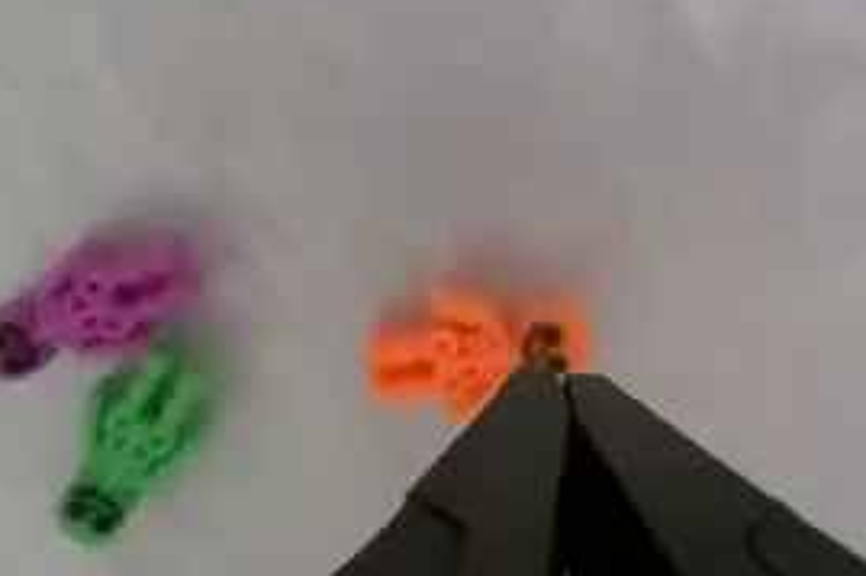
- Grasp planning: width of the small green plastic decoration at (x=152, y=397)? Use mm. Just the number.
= 16
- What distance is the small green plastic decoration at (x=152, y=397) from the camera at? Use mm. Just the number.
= 158
